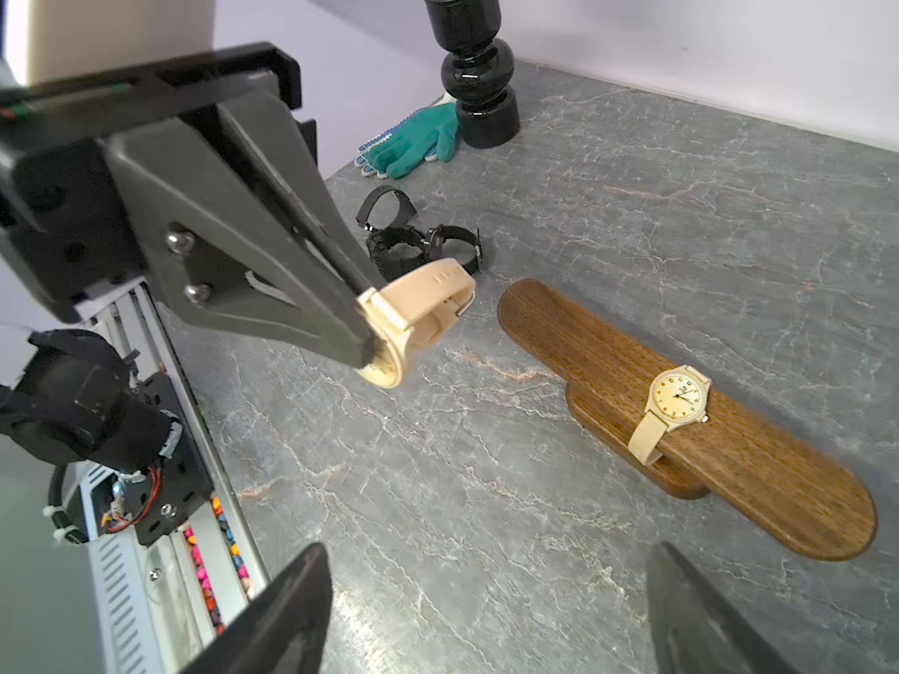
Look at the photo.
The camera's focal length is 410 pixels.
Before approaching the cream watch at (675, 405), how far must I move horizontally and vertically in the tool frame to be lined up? right by 4.4 inches / down by 2.2 inches
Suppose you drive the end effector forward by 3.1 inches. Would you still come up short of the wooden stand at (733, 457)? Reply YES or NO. YES
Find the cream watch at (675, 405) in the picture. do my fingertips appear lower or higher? lower
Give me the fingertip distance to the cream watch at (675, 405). roughly 7.5 inches
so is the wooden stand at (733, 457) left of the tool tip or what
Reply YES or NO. NO
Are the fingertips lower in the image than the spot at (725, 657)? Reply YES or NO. NO
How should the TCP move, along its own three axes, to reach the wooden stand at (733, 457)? right by 5.4 inches / down by 2.9 inches / forward by 4.6 inches
